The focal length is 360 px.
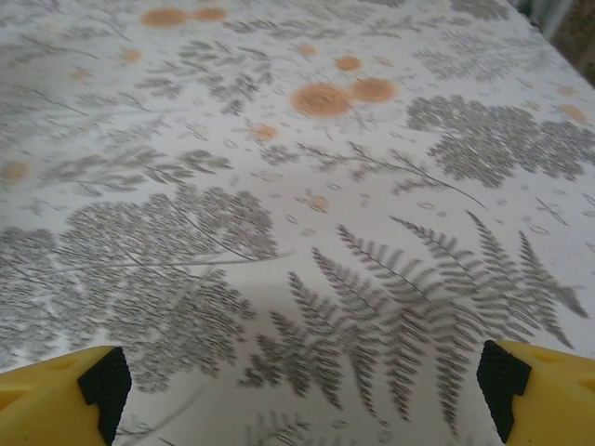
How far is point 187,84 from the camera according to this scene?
26.3 centimetres

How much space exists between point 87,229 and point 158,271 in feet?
0.156

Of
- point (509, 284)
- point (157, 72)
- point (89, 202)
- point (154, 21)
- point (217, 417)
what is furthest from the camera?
point (154, 21)

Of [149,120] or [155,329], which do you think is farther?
[149,120]

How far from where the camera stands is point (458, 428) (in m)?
0.135

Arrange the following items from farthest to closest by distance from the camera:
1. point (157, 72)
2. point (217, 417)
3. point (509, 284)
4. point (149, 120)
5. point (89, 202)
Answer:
point (157, 72) → point (149, 120) → point (89, 202) → point (509, 284) → point (217, 417)

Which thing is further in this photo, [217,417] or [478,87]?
[478,87]

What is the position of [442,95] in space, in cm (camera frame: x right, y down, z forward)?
(10.5, -9.4, 26.6)

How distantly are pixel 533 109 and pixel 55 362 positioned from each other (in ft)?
1.011

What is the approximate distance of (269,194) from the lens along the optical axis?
201 mm

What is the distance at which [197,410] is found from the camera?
136 millimetres

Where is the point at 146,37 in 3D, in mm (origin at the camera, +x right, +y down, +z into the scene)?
(-129, -155, 302)

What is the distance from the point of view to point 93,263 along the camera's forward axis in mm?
172

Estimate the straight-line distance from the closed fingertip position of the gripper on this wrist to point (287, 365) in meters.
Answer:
0.058

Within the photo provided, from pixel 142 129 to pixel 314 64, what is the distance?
14.0 cm

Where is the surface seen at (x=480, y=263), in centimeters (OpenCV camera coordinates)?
(9.0, 2.0, 18.0)

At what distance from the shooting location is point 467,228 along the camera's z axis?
0.193m

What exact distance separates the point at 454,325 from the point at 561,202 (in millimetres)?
111

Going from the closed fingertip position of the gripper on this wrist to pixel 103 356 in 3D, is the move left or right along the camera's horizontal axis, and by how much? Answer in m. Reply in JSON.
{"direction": "left", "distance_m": 0.047}

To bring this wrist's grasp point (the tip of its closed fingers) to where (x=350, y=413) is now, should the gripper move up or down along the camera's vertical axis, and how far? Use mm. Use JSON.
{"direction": "down", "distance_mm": 37}

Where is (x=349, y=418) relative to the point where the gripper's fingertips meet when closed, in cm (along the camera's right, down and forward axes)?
(1.7, 3.8, 4.3)

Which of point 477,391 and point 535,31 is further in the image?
point 535,31

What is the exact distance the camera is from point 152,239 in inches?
7.13

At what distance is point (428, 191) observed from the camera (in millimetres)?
207

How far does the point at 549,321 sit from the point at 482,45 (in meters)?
0.254

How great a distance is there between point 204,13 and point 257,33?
63 mm

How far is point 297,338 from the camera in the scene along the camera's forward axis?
0.154 m
